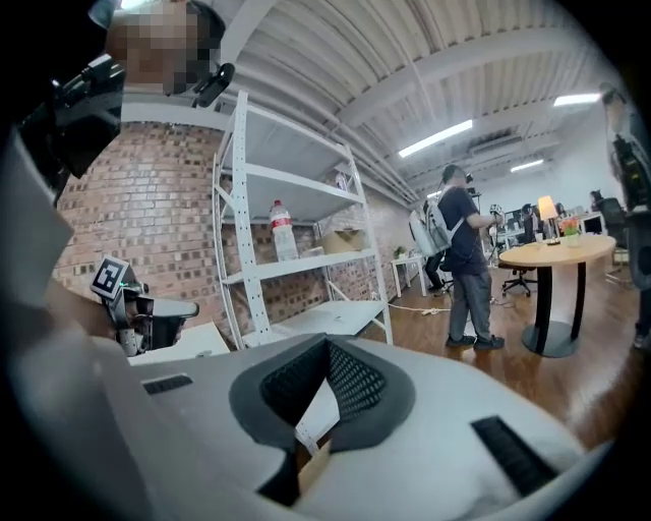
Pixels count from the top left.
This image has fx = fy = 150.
Input: distance from camera to the point at (371, 274) in cm?
Output: about 228.6 cm
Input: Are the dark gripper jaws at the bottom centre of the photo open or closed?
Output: They look open, with a gap between them.
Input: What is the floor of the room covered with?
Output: Brown wood-look flooring
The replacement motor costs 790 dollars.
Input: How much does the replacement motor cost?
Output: 790 dollars
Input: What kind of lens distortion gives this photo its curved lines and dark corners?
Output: Wide-angle fisheye distortion
Input: Which would the camera see as farther away: the point at (355, 297) or the point at (236, 211)?
Output: the point at (355, 297)
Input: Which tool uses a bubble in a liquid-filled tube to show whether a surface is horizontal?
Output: A spirit level shows whether a surface is horizontal.
Input: Estimate the camera's range to the point at (227, 176). I need it in cm.
Output: about 104.2 cm
Input: Which is at less depth: the point at (244, 212) or the bottle at pixel (282, 229)?
Output: the point at (244, 212)
